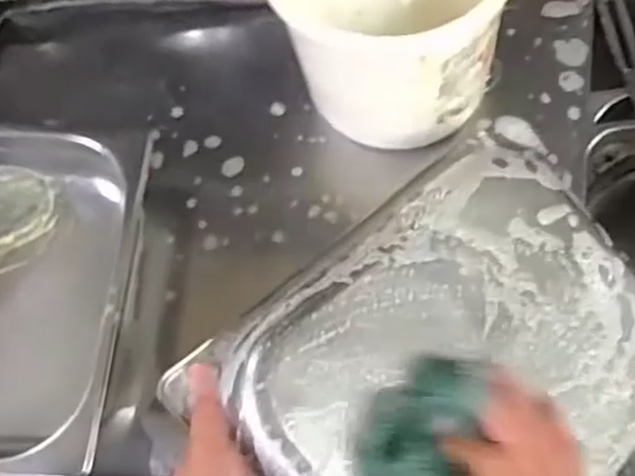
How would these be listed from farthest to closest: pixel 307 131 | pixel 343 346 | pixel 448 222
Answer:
pixel 307 131 > pixel 448 222 > pixel 343 346

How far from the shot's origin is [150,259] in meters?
0.615

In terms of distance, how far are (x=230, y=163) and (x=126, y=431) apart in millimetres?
233

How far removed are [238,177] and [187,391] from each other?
0.229 m

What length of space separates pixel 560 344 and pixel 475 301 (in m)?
0.069

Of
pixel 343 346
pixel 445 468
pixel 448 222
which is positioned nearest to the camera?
pixel 445 468

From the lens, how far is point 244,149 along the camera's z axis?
0.643m

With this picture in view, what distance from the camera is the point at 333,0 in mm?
532

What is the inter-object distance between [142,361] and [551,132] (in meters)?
0.397

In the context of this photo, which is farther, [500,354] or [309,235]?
[309,235]

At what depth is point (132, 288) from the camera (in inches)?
23.82

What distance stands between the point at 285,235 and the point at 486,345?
0.220 meters

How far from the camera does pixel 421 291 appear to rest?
45.4 centimetres

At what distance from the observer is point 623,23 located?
676 millimetres

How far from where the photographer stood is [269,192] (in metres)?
0.626

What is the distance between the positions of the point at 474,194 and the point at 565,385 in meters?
0.143

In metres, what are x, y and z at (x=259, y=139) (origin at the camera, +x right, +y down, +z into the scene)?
(-0.050, -0.088, 0.645)

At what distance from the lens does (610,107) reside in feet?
2.365

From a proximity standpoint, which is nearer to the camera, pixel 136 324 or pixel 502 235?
pixel 502 235

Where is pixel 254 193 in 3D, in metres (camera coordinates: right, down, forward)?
(-0.054, -0.039, 0.629)

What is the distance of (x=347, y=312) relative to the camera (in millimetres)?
440

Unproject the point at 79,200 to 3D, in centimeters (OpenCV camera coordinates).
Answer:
(-20.0, -3.3, 64.0)

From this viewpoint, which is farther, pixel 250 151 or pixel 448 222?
pixel 250 151
